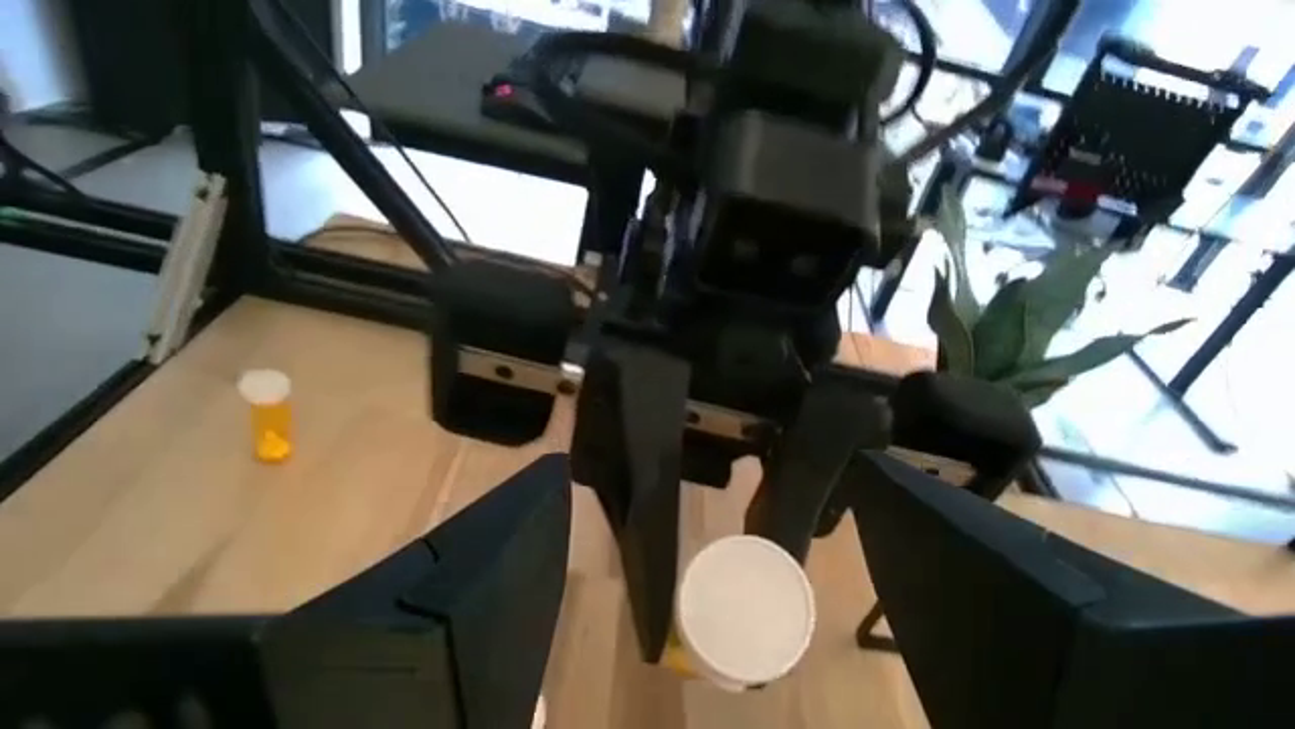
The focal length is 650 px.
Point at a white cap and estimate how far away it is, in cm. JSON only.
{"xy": [743, 610], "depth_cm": 12.7}
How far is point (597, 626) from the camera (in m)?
0.39
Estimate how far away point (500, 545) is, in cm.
7.1
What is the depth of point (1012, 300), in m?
0.45
